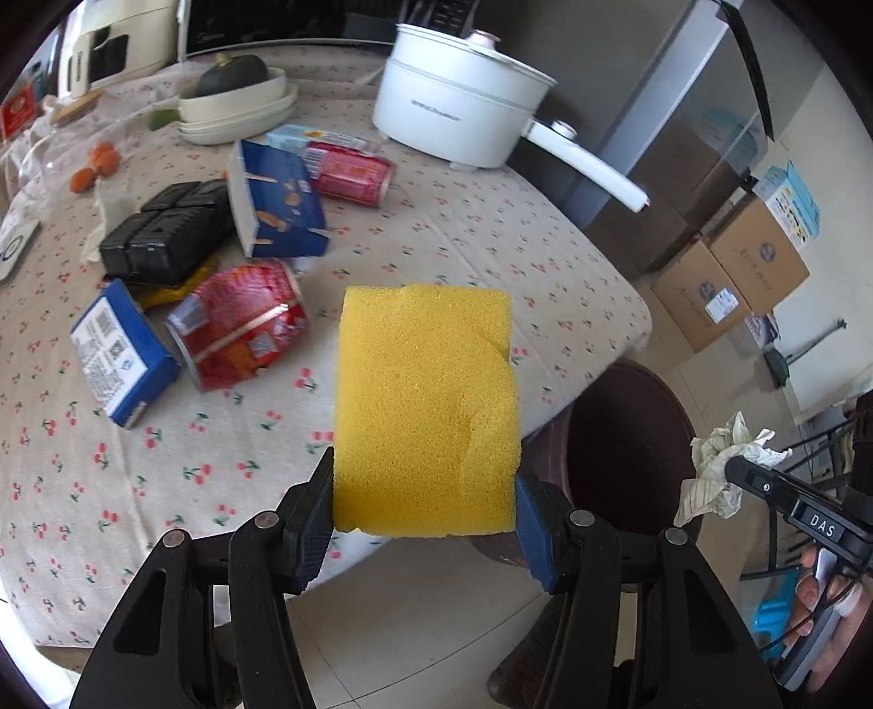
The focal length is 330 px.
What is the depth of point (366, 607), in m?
0.37
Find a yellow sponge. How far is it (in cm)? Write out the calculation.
Pixel: (429, 429)
Endpoints: (336, 409), (518, 412)
Size in pixels = √((518 - 336)² + (412 - 409)²) = 182 px
Actual size ≈ 5.8 cm
Depth = focal length · actual size / size in pixels = 330 · 5.8 / 182 = 10.5 cm
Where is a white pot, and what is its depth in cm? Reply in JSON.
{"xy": [453, 99], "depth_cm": 29.7}
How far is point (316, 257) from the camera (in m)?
0.23
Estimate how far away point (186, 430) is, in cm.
15.6
